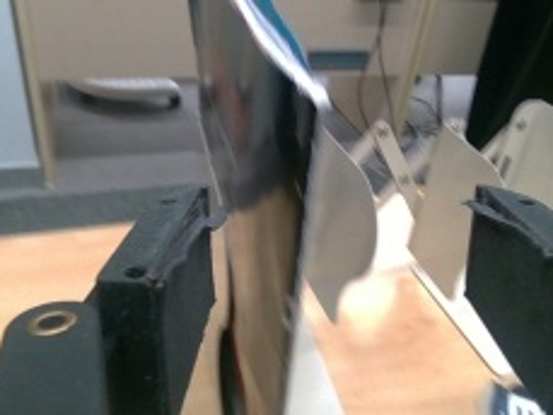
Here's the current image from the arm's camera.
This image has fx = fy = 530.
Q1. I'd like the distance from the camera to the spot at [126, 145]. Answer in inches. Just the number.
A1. 73

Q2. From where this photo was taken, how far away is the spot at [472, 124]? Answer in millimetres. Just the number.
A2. 1617

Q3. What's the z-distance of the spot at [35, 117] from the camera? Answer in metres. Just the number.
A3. 1.49

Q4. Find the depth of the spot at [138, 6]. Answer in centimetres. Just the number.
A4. 140

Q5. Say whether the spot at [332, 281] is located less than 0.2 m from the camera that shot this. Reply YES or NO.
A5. NO

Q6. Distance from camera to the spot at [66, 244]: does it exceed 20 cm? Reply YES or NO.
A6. YES

